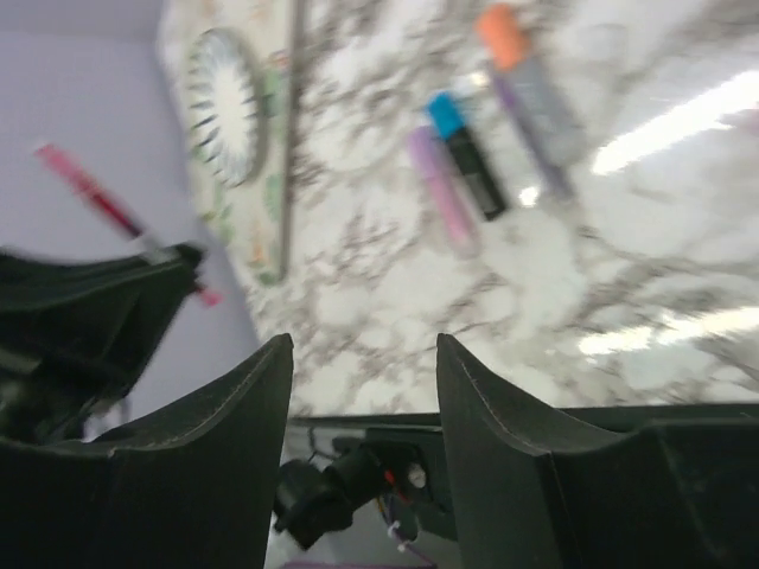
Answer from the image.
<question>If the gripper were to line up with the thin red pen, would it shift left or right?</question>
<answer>left</answer>
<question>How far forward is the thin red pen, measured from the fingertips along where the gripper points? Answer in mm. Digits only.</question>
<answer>102</answer>
